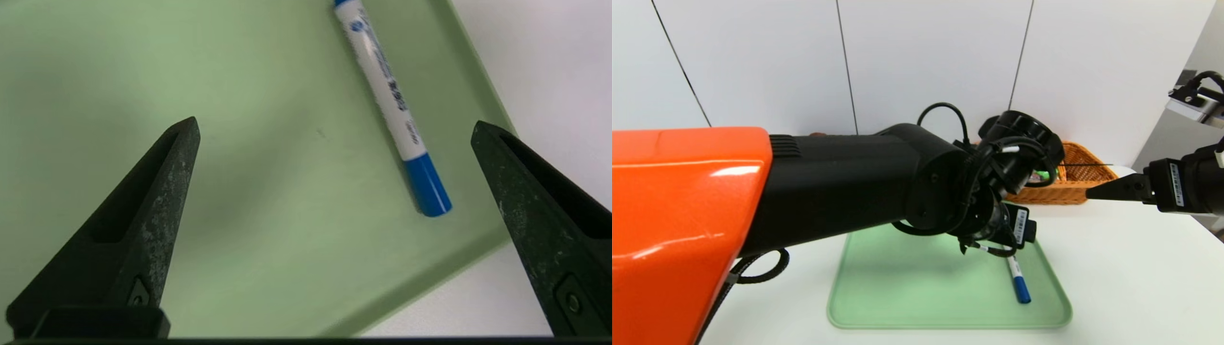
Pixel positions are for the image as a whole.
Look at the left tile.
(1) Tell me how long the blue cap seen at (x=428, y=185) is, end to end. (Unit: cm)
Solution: around 3.8 cm
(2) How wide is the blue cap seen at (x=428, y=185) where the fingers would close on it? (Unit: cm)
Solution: around 1.7 cm
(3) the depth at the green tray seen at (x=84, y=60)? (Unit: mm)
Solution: around 210 mm
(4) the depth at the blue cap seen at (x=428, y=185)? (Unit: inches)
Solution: around 8.6 in
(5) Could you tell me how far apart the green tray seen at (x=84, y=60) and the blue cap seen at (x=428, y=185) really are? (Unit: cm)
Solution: around 21.4 cm
